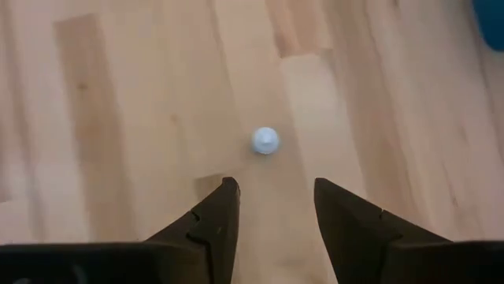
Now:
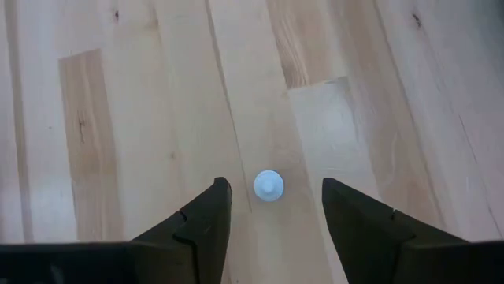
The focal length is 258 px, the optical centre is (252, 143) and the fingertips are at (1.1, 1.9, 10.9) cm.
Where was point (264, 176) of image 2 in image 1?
[263, 132]
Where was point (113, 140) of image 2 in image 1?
[115, 103]
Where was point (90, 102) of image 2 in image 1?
[90, 66]
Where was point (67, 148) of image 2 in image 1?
[67, 112]
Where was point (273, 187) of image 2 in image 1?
[271, 140]
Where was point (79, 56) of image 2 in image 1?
[75, 20]
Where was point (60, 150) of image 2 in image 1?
[61, 113]
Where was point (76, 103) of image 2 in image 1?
[75, 67]
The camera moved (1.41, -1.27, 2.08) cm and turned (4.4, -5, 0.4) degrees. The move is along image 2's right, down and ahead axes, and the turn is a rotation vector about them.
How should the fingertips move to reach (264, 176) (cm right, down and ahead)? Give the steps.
Match in image 1: (263, 132)
Lens distortion: small
Corrected for the turn = (263, 132) rotated by (-4.4, 5, -0.4) degrees = (286, 152)
Parallax in y = 152 - 176 = -24 px
Pixels from centre = 152 - 143 = 9 px
Depth = (focal length * move down - pixels from centre * move ahead) / parallax = (258 * (-1.27) - 9 * 2.08) / (-24) = (-327.66 - 18.72) / (-24) = -346.38 / (-24) = 14.4 cm
Right of the camera = (x - centre x) * depth / focal length = (264 - 252) * 14.4 / 258 = 0.7 cm
Down from the camera = (y - centre y) * depth / focal length = (176 - 143) * 14.4 / 258 = 1.8 cm
Offset = (right, down, depth) - fingertips = (0.7, 1.8, 14.4) - (1.1, 1.9, 10.9) = (-0.4, -0.1, 3.5) cm
Between the fingers? no
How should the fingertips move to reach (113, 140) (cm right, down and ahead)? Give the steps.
Match in image 1: (115, 103)
Lens distortion: small
Corrected for the turn = (115, 103) rotated by (-4.4, 5, -0.4) degrees = (143, 125)
Parallax in x = 143 - 113 = 30 px
Pixels from centre = 143 - 252 = -109 px
Depth = (focal length * move right - pixels from centre * move ahead) / parallax = (258 * 1.41 - (-109) * 2.08) / 30 = (363.78 - (-226.72)) / 30 = 590.5 / 30 = 19.7 cm
Right of the camera = (x - centre x) * depth / focal length = (113 - 252) * 19.7 / 258 = -10.6 cm
Down from the camera = (y - centre y) * depth / focal length = (140 - 143) * 19.7 / 258 = -0.2 cm
Offset = (right, down, depth) - fingertips = (-10.6, -0.2, 19.7) - (1.1, 1.9, 10.9) = (-11.7, -2.1, 8.8) cm
Between the fingers? no
